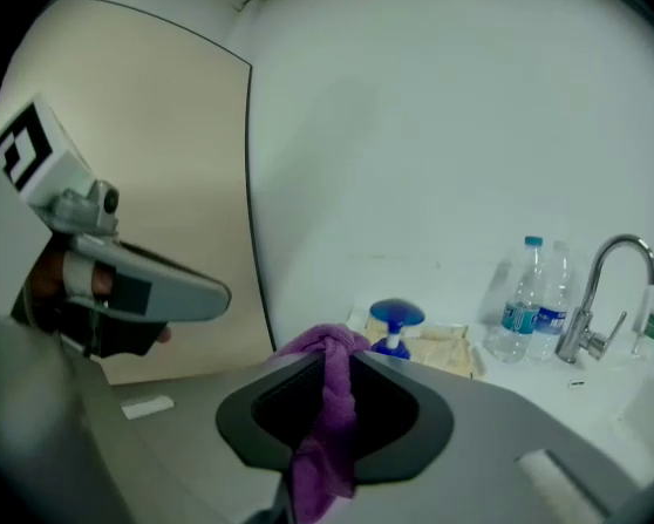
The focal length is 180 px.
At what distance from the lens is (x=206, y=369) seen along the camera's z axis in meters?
0.396

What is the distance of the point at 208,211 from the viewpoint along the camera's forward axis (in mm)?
447

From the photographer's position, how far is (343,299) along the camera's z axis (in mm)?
445

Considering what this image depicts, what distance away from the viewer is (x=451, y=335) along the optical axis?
27.6 cm

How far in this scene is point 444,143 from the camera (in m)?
0.282

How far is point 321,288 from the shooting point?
0.474m

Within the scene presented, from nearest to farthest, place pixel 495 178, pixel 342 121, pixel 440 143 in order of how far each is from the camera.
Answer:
pixel 495 178 → pixel 440 143 → pixel 342 121

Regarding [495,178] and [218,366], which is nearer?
[495,178]

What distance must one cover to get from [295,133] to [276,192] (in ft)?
0.605

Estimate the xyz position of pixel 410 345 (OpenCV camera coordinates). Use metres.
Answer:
(0.151, 0.153, 0.283)

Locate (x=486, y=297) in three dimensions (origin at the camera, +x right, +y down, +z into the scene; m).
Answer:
(0.331, 0.072, 0.279)

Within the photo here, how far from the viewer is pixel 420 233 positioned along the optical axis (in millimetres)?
339

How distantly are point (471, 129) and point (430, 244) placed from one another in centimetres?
26.8

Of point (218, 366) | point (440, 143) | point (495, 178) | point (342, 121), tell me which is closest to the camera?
point (495, 178)

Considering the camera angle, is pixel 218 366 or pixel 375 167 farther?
pixel 218 366

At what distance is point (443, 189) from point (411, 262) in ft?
0.548

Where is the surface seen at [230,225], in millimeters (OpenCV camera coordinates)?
(-286, -108, 493)

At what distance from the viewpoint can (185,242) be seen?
0.400m

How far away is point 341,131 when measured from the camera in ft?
1.269

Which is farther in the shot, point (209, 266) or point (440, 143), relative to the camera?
point (209, 266)

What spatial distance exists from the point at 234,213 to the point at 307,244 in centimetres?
25.0

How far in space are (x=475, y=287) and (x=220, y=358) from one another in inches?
26.00

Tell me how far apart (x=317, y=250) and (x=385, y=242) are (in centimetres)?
17.8
